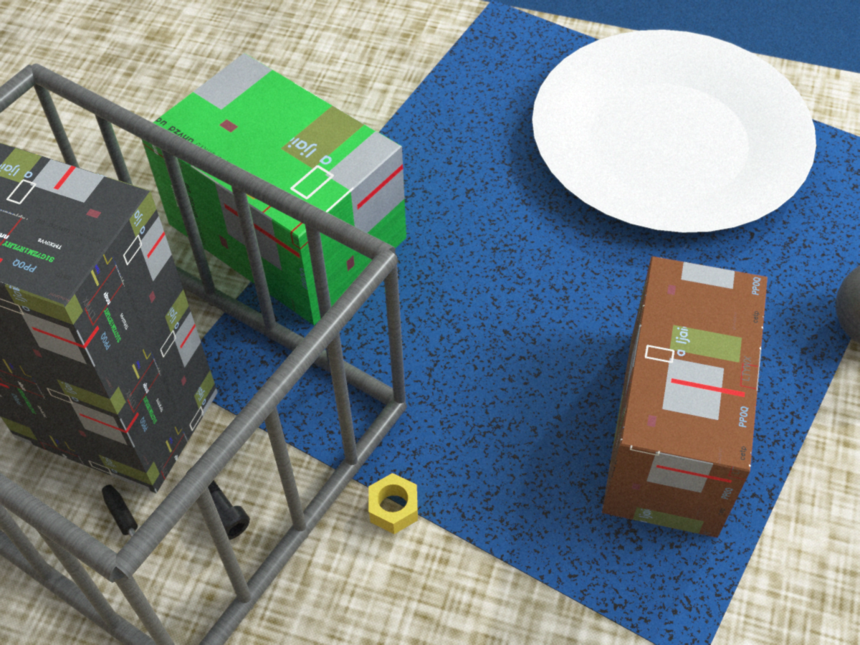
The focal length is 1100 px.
(1) the depth at the box near x=688, y=398, in cm? Reply in plain English.
Solution: Judging by eye, the box near x=688, y=398 is 54.5 cm from the camera.
(2) Could you tell me how far apart the nut near x=387, y=490 and point x=351, y=144 really are, in cm? Reply in plain English.
Solution: A string stretched from the nut near x=387, y=490 to point x=351, y=144 would measure 19.9 cm.
(3) Measure point x=575, y=556 to the box near x=688, y=398, straight line. In cm, please. Reply in plain English.
Solution: The direct distance between point x=575, y=556 and the box near x=688, y=398 works out to 10.6 cm.
(4) does the camera sit more than 100 cm from the nut near x=387, y=490
Return a boolean.
Solution: false
